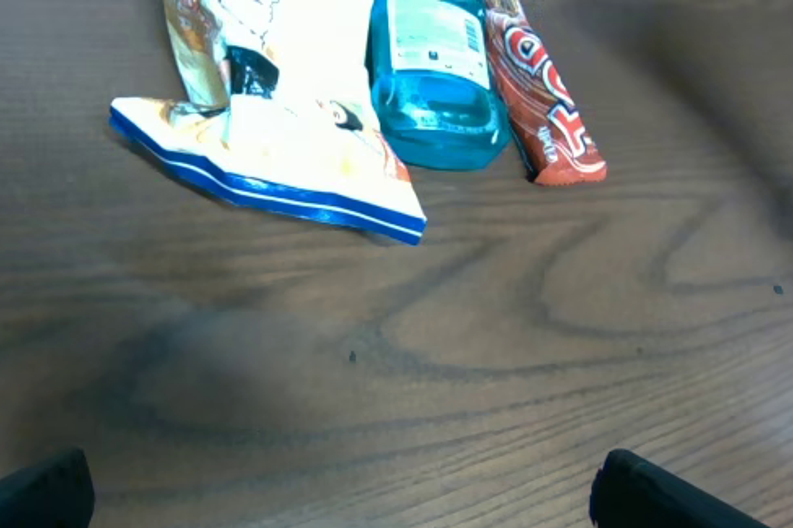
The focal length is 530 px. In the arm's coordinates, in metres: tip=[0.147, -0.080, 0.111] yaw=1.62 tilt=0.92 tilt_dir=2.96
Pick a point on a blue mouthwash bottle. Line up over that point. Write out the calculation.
Blue mouthwash bottle: at (439, 106)
Spot straight below the gripper: (246, 510)
Error right in the image ~ 0.078 m
Error up in the image ~ 0.192 m
Image right, in the arm's axes = (cos(yaw), sin(yaw)) = (cos(1.62), sin(1.62)) = (-0.049, 0.999)
Image up, in the arm's axes = (-sin(yaw), cos(yaw)) = (-0.999, -0.049)
Move = error right * image right + error up * image up = 0.078 * (-0.049, 0.999) + 0.192 * (-0.999, -0.049) = (-0.196, 0.069) m
Target = tip + move = (0.147, -0.080) + (-0.196, 0.069) = (-0.049, -0.011) m
Length of the move = sqrt((-0.196)**2 + 0.069**2) = 0.208 m
Already lined up (within 0.02 m)? 0.208 >= 0.02, so no
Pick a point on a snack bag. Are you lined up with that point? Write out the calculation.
Snack bag: at (273, 140)
Spot straight below the gripper: (246, 510)
Error right in the image ~ -0.006 m (measured parallel to the ground, though from here the point appears right of the landing spot)
Error up in the image ~ 0.141 m
Image right, in the arm's axes = (cos(yaw), sin(yaw)) = (cos(1.62), sin(1.62)) = (-0.049, 0.999)
Image up, in the arm's axes = (-sin(yaw), cos(yaw)) = (-0.999, -0.049)
Move = error right * image right + error up * image up = -0.006 * (-0.049, 0.999) + 0.141 * (-0.999, -0.049) = (-0.141, -0.013) m
Target = tip + move = (0.147, -0.080) + (-0.141, -0.013) = (0.006, -0.093) m
Length of the move = sqrt((-0.141)**2 + (-0.013)**2) = 0.142 m
Lined up (within 0.02 m)? 0.142 >= 0.02, so no
